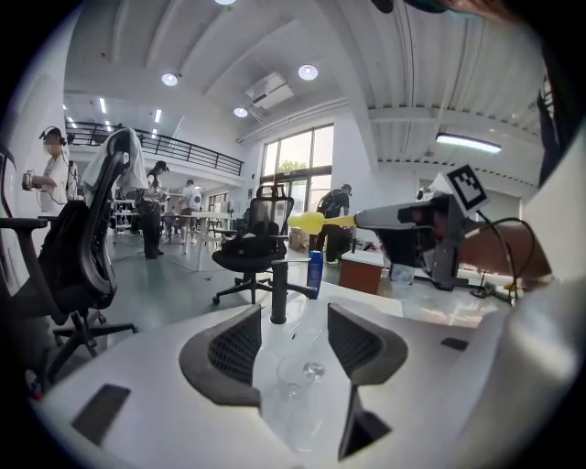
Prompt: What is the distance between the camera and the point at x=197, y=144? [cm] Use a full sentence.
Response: The camera sees the point at x=197, y=144 at a depth of 427.5 cm.

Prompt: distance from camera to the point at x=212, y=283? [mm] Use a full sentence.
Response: The point at x=212, y=283 sits 1388 mm from the camera.

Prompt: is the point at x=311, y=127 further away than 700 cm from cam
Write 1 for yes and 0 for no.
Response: 0

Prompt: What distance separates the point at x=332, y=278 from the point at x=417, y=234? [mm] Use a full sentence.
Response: From the point at x=332, y=278 to the point at x=417, y=234 it is 2182 mm.

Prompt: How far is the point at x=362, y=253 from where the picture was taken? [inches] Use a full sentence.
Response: In camera coordinates, the point at x=362, y=253 has a depth of 62.4 in.

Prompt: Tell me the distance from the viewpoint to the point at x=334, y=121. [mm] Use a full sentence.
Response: The point at x=334, y=121 has a depth from the camera of 3640 mm.

